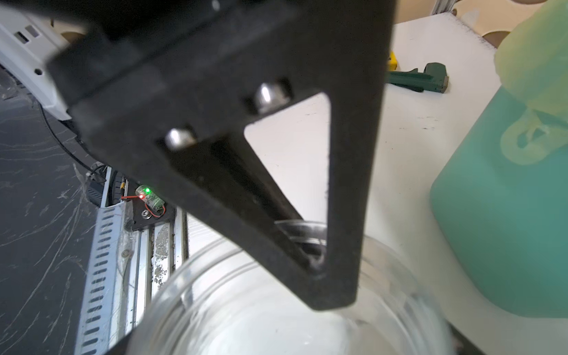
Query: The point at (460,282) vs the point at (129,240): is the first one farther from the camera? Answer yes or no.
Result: No
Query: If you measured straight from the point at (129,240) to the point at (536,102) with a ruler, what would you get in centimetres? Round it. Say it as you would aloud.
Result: Forty-five centimetres
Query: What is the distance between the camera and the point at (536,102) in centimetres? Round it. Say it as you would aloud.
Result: Thirteen centimetres
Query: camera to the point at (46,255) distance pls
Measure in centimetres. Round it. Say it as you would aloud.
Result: Thirty-five centimetres
